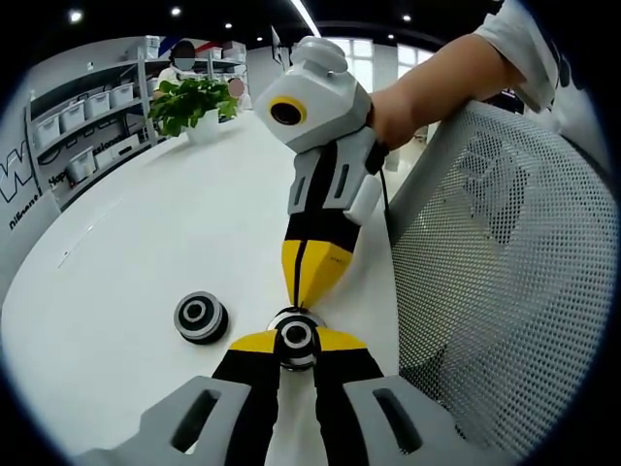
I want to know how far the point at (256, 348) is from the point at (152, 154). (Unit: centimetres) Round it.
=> 102
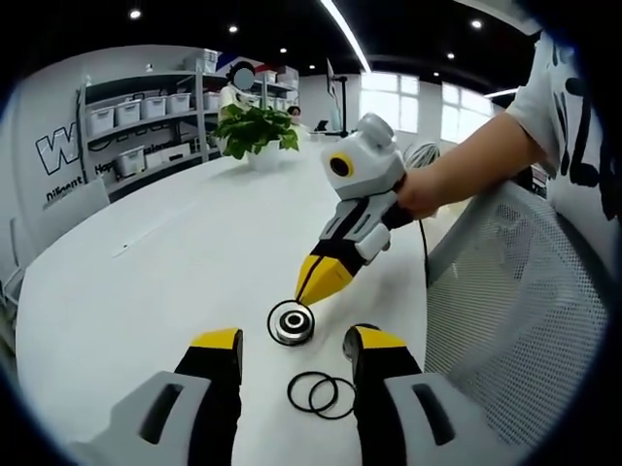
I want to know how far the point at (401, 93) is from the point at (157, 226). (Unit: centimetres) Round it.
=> 550
